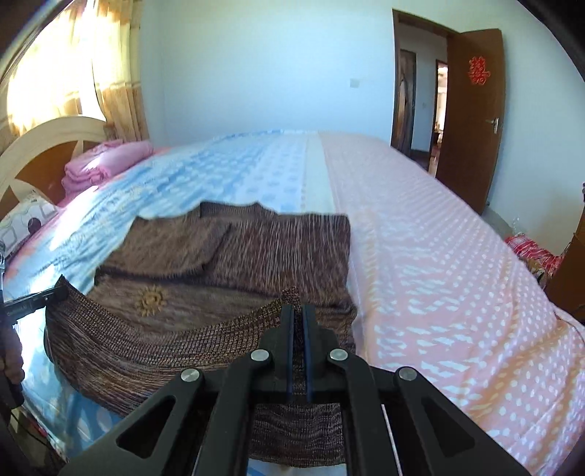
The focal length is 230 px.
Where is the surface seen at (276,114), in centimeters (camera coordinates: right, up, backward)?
(-18.1, 138.1, -194.1)

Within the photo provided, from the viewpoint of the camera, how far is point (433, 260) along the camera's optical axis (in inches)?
11.47

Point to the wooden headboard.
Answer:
(40, 147)

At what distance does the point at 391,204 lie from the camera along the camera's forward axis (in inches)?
17.13

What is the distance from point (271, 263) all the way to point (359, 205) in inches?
9.47

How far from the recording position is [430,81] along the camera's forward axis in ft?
8.427

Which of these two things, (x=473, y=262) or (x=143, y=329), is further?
(x=473, y=262)

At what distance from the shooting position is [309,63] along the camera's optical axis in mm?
1605

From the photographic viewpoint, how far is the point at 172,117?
189.8 cm

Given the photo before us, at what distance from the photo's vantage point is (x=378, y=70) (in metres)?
1.583

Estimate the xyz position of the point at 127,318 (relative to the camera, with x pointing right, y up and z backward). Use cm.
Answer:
(-21.4, -8.4, -21.8)

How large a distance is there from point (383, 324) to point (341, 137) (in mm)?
1123

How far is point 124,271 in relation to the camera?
278mm

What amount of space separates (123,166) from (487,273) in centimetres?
155.2

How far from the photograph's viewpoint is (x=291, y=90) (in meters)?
1.796

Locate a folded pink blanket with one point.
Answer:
(106, 163)

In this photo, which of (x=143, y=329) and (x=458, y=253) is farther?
(x=458, y=253)

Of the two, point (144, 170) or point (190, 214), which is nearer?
point (190, 214)

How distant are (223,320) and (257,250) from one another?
4.60 inches
